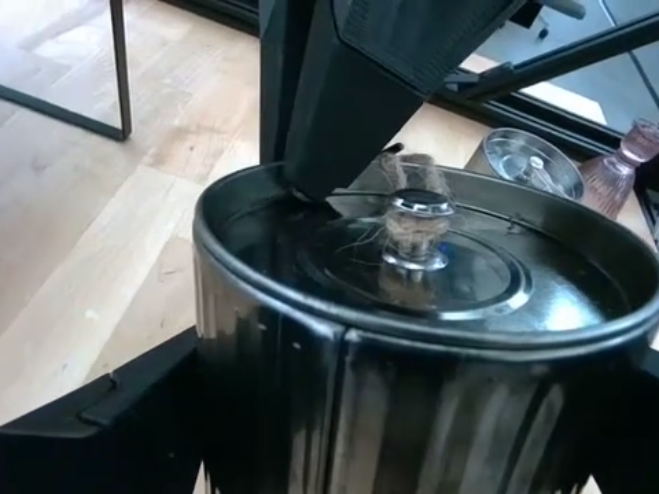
From the lens, the surface at column 135, row 454 is about 2.6 inches away.
Between the surface at column 387, row 113 and the surface at column 555, row 179, the object deeper in the scene is the surface at column 555, row 179.
The straight-line distance between the surface at column 630, row 428 and the surface at column 36, row 216 is 12.1 inches.
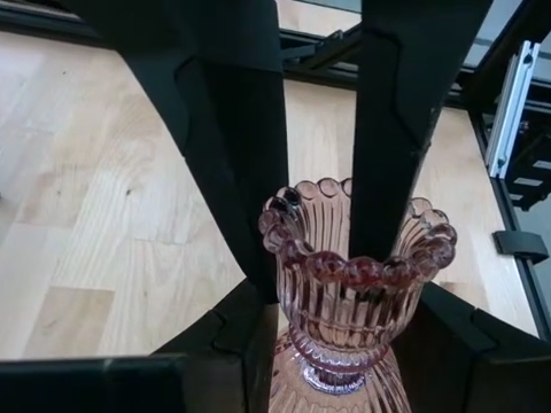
From the lens, the surface at column 317, row 114 is about 14.4 inches away.
Between the surface at column 168, row 138 and the surface at column 256, row 231, the object deeper in the scene is the surface at column 168, row 138.
The straight-line distance between the surface at column 317, row 114 and the surface at column 111, row 176 is 7.7 inches.
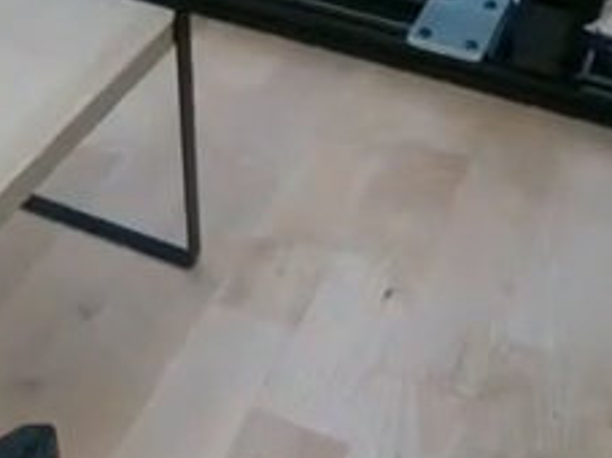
From the lens, the surface at column 254, row 362 is about 16.5 inches away.
The straight-line distance between the surface at column 87, row 316 and the surface at column 362, row 343 is 5.4 inches.
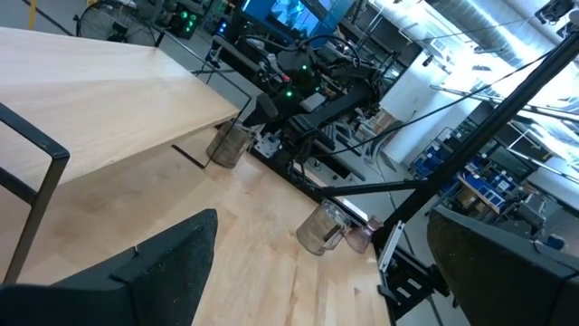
From the lens, the surface at column 497, row 65 is about 173.5 inches away.
The straight-line distance between the surface at column 189, row 266 and the surface at column 469, row 31 is 193.7 inches.
